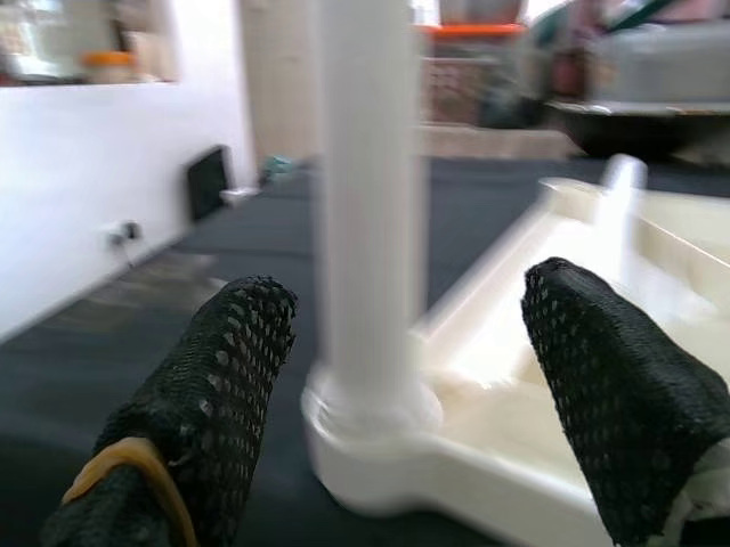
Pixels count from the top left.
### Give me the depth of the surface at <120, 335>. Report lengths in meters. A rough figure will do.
Approximately 0.30 meters

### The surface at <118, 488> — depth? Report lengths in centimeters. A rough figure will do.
Approximately 6 centimeters

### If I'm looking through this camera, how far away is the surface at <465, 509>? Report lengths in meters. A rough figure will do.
Approximately 0.17 meters

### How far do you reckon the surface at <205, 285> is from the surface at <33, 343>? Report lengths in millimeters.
Approximately 117 millimeters

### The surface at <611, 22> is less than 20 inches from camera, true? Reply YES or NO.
NO

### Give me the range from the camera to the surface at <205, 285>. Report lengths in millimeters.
Approximately 364 millimeters

